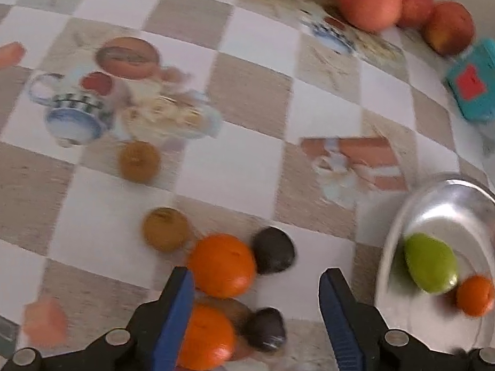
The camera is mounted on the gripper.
Reply with right or left: which side of the steel bowl at x=450, y=208 is the orange at x=222, y=266 on in the image?
left
If the green mango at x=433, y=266 were picked up and set down at the orange at x=222, y=266, which way would it have moved across the image: left or right?
left
Is the orange at x=222, y=266 less broad than 22 millimetres?
nope
The orange at x=222, y=266 is staying where it is; to get the steel bowl at x=450, y=208 there, must it go farther from the camera or closer to it?
closer
Picture-wise, does getting the steel bowl at x=450, y=208 to the green mango require moving it down or up?
down
In the image, is the orange at x=222, y=266 up or down from the steel bowl at x=450, y=208?
down
